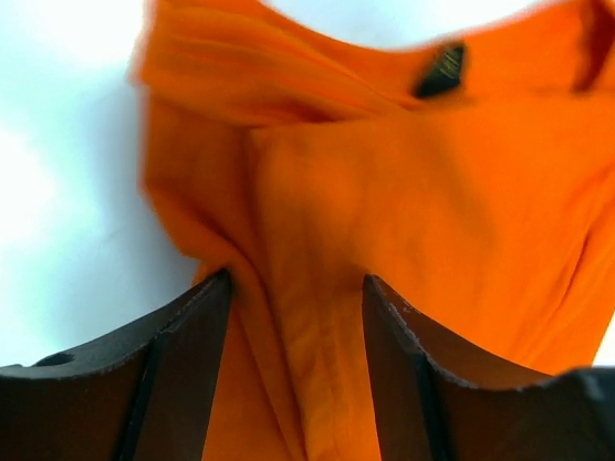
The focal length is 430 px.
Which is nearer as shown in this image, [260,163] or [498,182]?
[260,163]

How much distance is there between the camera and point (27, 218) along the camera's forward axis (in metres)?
0.127

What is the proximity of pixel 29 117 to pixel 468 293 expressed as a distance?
16.1 centimetres

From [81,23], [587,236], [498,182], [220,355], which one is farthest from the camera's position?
[587,236]

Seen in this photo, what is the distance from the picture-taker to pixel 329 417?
0.160 metres

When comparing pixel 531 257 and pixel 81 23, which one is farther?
pixel 531 257

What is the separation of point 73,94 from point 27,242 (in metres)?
0.046

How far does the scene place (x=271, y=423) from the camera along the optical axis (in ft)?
0.535

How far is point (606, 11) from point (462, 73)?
69mm

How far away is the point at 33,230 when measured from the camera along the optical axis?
5.04 inches

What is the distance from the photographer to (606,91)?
17.6 cm

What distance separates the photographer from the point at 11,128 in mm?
119

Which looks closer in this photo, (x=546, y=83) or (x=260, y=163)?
(x=260, y=163)

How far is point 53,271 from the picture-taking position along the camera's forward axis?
13.3 cm

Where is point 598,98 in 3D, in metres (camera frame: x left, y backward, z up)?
(-0.119, -0.174, 0.054)

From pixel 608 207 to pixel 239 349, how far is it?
17.1 cm

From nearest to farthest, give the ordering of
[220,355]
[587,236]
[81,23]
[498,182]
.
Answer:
1. [81,23]
2. [220,355]
3. [498,182]
4. [587,236]

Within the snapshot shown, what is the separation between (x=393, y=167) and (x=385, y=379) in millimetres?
77

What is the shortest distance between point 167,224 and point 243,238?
0.081ft

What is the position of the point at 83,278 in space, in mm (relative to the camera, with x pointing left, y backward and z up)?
(71, -137, -15)

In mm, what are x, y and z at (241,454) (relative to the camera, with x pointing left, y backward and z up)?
(24, -161, -84)

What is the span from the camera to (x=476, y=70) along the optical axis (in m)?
0.158

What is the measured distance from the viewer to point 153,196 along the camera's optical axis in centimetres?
13.5
